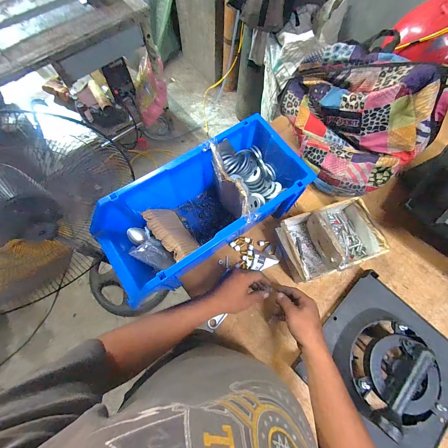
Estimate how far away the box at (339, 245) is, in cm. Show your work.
Edges: (281, 254), (375, 225)
Actual size ≈ 24.1 cm
Apparent size = √((375 - 281)² + (254 - 225)²) = 98 px
Focal length ≈ 230 px
Distance from the camera = focal length × actual size / apparent size = 230 × 24.1 / 98 = 56.6 cm
